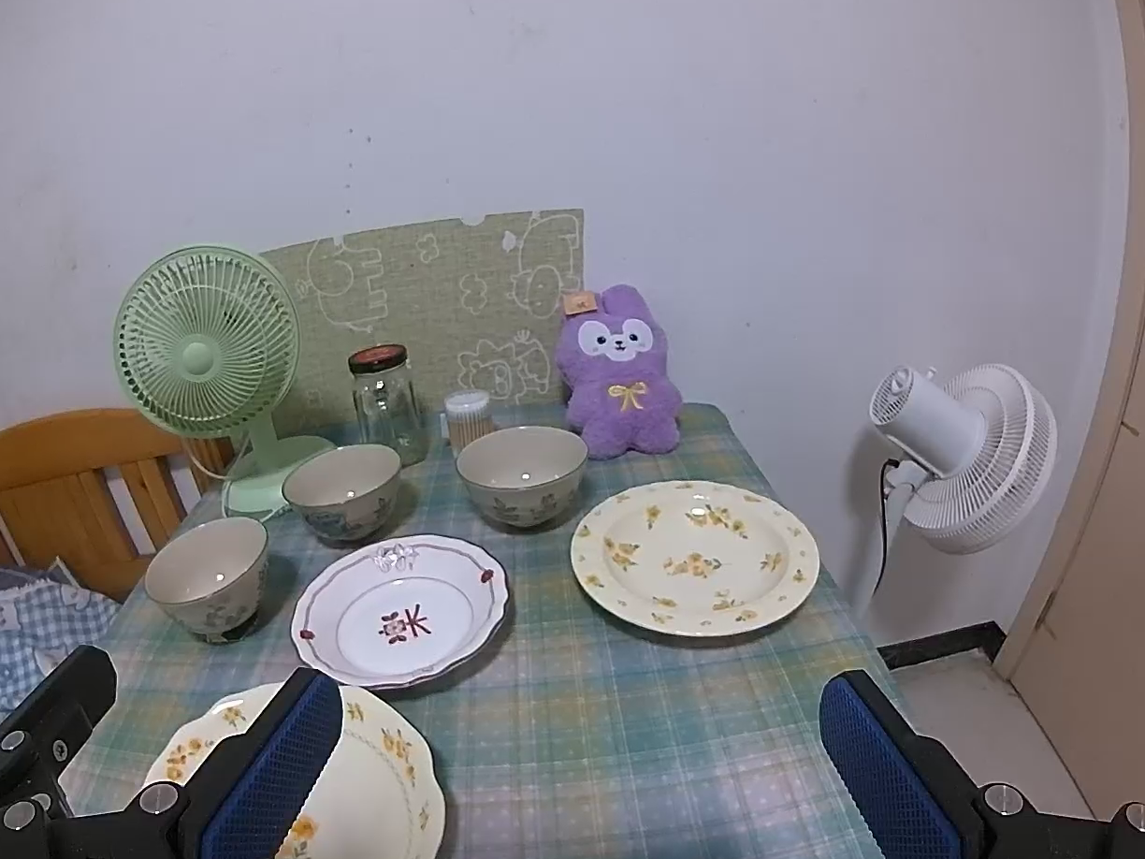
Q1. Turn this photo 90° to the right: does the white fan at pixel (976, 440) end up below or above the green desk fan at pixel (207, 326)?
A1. below

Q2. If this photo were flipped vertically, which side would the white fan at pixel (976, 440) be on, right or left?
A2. right

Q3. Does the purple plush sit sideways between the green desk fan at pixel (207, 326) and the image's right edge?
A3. yes

